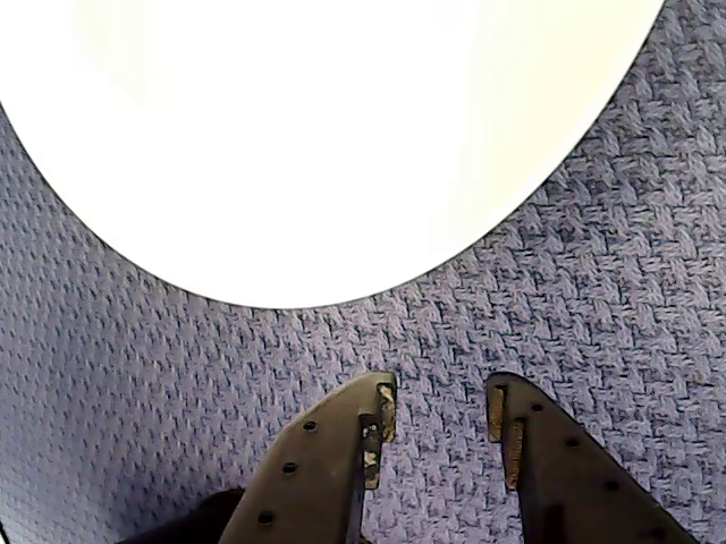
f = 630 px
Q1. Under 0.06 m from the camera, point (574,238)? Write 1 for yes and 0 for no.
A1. 0

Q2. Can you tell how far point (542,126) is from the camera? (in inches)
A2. 4.9 in

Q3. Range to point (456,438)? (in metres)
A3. 0.174 m

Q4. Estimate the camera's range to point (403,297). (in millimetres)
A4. 170 mm

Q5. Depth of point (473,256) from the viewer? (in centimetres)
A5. 15.4 cm

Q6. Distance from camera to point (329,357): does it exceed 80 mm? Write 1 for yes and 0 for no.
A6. 1

